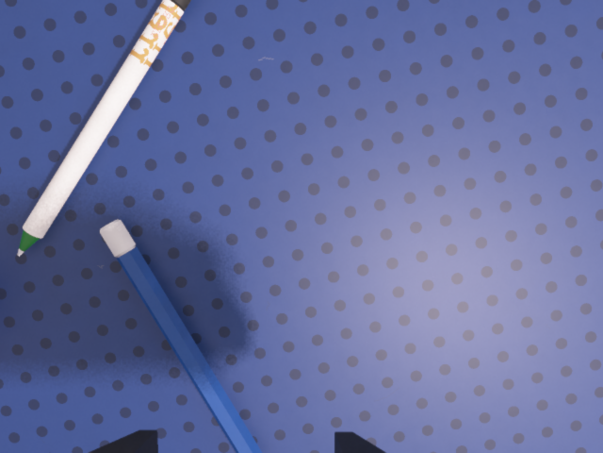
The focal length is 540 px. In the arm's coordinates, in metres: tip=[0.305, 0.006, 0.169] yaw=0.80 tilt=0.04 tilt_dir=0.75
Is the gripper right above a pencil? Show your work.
Pencil: at (178, 337)
Spot straight below the gripper: (250, 364)
Error right in the image ≈ -0.029 m
Error up in the image ≈ 0.016 m
Image right, in the arm's axes = (cos(yaw), sin(yaw)) = (cos(0.80), sin(0.80)) = (0.697, 0.717)
Image up, in the arm's axes = (-sin(yaw), cos(yaw)) = (-0.717, 0.697)
Move = error right × image right + error up × image up = -0.029 × (0.697, 0.717) + 0.016 × (-0.717, 0.697) = (-0.032, -0.010) m
New position = tip + move = (0.305, 0.006) + (-0.032, -0.010) = (0.273, -0.004) m
Distance to move = √((-0.032)² + (-0.010)²) = 0.034 m
Lined up (within 0.02 m)? 0.034 ≥ 0.02, so no
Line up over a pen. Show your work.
Pen: at (102, 121)
Spot straight below the gripper: (250, 364)
Error right in the image ≈ -0.058 m
Error up in the image ≈ 0.107 m
Image right, in the arm's axes = (cos(yaw), sin(yaw)) = (cos(0.80), sin(0.80)) = (0.697, 0.717)
Image up, in the arm's axes = (-sin(yaw), cos(yaw)) = (-0.717, 0.697)
Move = error right × image right + error up × image up = -0.058 × (0.697, 0.717) + 0.107 × (-0.717, 0.697) = (-0.117, 0.033) m
New position = tip + move = (0.305, 0.006) + (-0.117, 0.033) = (0.188, 0.039) m
Distance to move = √((-0.117)² + 0.033²) = 0.122 m
Lined up before the move (within 0.02 m)? 0.122 ≥ 0.02, so no
